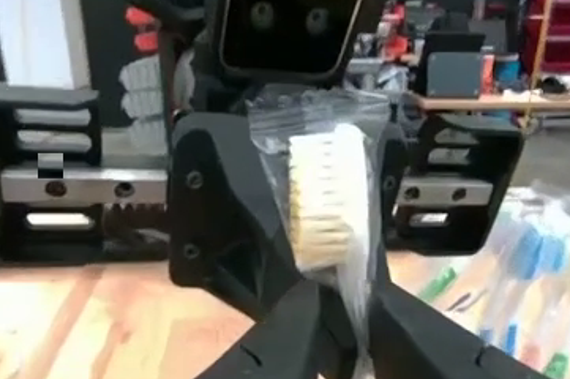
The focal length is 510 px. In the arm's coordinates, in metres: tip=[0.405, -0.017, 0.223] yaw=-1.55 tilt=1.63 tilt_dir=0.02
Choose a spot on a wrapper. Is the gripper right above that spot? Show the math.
Wrapper: pixel (357, 305)
Where the gripper would land: (341, 306)
Offset right in the image ≈ 0.003 m
Offset up in the image ≈ -0.001 m
Image right, in the arm's axes = (cos(yaw), sin(yaw)) = (cos(-1.55), sin(-1.55)) = (0.021, -1.000)
Image up, in the arm's axes = (-sin(yaw), cos(yaw)) = (1.000, 0.021)
Move = offset right × image right + offset up × image up = 0.003 × (0.021, -1.000) + (-0.001) × (1.000, 0.021) = (-0.001, -0.003) m
Target = tip + move = (0.405, -0.017) + (-0.001, -0.003) = (0.404, -0.020) m
Length of the move = √((-0.001)² + (-0.003)²) = 0.003 m
Lined up (within 0.02 m)? 0.003 < 0.02, so yes
